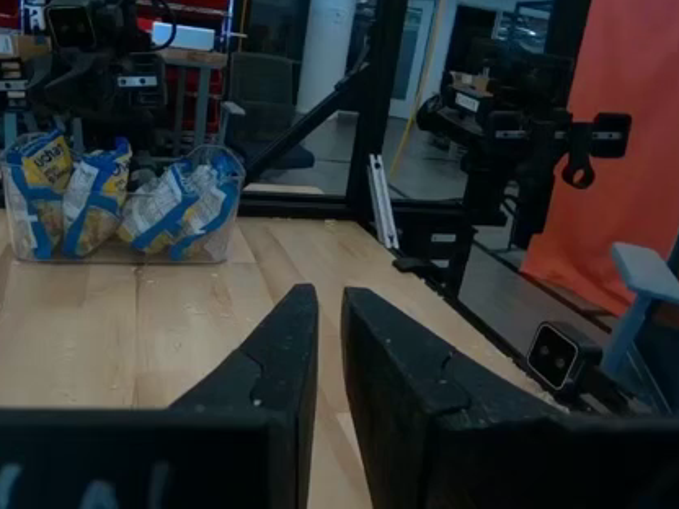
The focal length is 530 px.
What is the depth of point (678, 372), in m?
1.106
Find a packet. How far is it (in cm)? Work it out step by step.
Location: (95, 196)
Edge pixels: (66, 193), (124, 200)
Apparent size = √((124 - 66)² + (200 - 193)²) = 58 px
Actual size ≈ 5.9 cm
Depth = focal length × actual size / apparent size = 530 × 5.9 / 58 = 53.9 cm
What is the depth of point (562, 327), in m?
0.448
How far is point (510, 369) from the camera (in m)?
0.478
